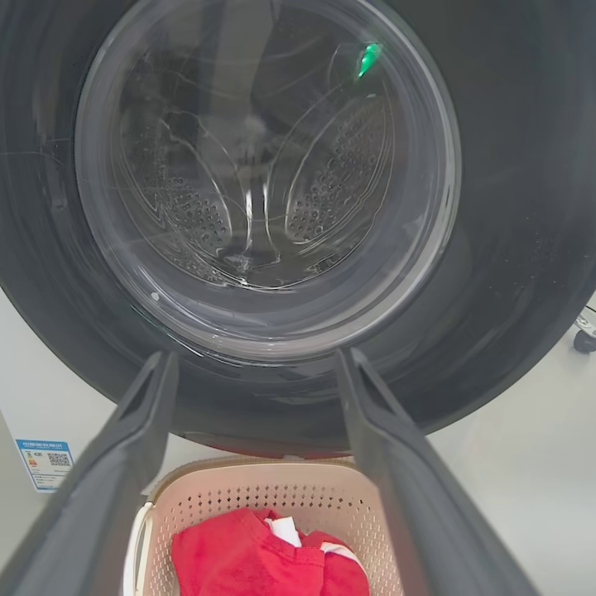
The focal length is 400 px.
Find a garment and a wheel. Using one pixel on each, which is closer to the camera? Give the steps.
Garment: at (233, 559), depth ≈ 39.8 cm
Wheel: at (586, 342), depth ≈ 96.4 cm
Comparison: 39.8 < 96.4
Closer to the camera: garment
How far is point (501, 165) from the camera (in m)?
0.28
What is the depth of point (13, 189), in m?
0.31
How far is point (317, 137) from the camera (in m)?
0.35
